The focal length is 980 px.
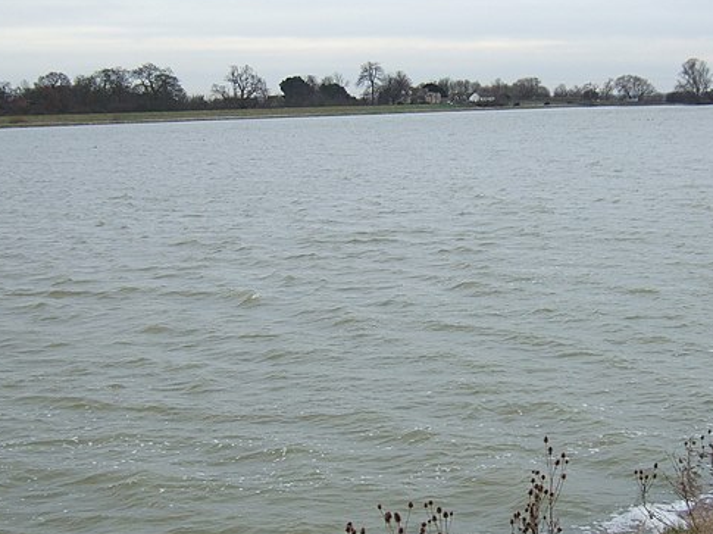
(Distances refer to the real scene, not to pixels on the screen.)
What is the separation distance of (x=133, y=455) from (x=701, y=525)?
636 cm

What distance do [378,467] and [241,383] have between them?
3.85 metres

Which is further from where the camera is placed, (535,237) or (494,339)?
(535,237)

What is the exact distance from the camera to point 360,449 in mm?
11139

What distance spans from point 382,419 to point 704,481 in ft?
13.0

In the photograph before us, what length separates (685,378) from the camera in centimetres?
1321

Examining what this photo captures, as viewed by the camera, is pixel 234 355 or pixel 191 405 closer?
pixel 191 405

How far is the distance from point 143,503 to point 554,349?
7.35 meters

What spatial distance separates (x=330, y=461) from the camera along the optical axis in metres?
10.8

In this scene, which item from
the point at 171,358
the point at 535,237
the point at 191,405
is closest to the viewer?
the point at 191,405

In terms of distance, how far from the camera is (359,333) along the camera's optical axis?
16718 millimetres

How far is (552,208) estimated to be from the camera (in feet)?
112

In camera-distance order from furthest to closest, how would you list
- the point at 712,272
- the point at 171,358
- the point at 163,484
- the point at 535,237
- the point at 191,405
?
the point at 535,237 > the point at 712,272 > the point at 171,358 > the point at 191,405 > the point at 163,484

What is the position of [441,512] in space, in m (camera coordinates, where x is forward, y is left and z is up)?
(8.58, -0.76, -2.18)

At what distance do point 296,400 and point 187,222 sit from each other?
2133cm

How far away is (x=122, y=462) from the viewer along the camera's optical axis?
10938 millimetres

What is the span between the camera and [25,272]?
78.1 ft

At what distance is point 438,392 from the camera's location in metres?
13.0

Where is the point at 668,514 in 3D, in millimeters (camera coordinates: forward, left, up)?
(9035, -2925, -2318)

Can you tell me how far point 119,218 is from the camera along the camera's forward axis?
3562 cm

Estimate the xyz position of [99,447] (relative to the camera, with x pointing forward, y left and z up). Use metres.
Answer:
(11.41, 3.00, -2.11)

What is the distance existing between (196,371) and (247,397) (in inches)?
66.2

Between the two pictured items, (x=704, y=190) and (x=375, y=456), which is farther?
(x=704, y=190)
